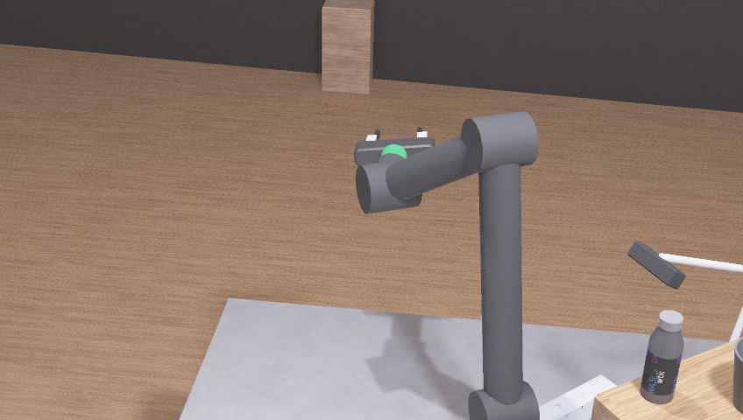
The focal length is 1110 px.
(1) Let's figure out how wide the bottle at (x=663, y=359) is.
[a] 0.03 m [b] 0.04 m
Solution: b
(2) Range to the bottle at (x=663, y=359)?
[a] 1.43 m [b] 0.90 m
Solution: a
